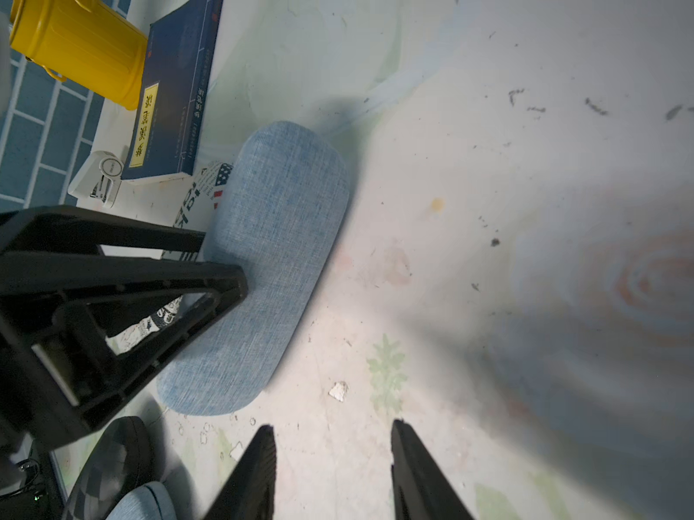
more remote of pixel (447,427) and pixel (404,451): pixel (447,427)
distance between pixel (600,121) and pixel (129,106) (centimeters): 48.6
viewer distance to pixel (427,359) (centimeters): 14.2
pixel (600,121) distance from viewpoint (centimeters): 12.3
further back: pixel (387,459) or pixel (535,325): pixel (387,459)
pixel (129,106) z distance from camera (centimeters): 37.7
measured distance pixel (427,359) to pixel (387,459) (centimeters): 5.1
